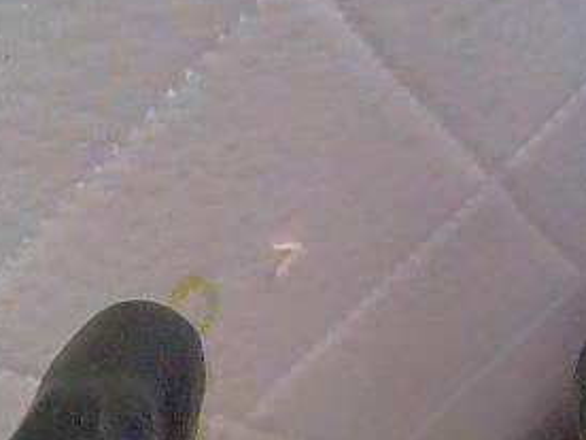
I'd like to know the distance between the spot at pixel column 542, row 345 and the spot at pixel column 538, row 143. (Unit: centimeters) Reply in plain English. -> Around 13 cm, point to point.
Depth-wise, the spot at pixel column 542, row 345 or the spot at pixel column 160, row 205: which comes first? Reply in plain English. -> The spot at pixel column 160, row 205 is nearer the lens.
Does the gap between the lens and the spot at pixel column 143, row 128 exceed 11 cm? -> yes
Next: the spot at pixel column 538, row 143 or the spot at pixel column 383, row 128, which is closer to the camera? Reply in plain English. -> The spot at pixel column 383, row 128, it seems.
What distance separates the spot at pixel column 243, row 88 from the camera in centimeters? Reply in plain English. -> 18 cm or so.
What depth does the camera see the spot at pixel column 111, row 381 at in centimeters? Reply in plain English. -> Maybe 8 cm.
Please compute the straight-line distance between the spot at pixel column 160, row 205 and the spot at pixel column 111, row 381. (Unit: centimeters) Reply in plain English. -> Estimated: 12 cm.
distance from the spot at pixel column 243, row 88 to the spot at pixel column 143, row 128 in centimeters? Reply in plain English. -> Roughly 2 cm.
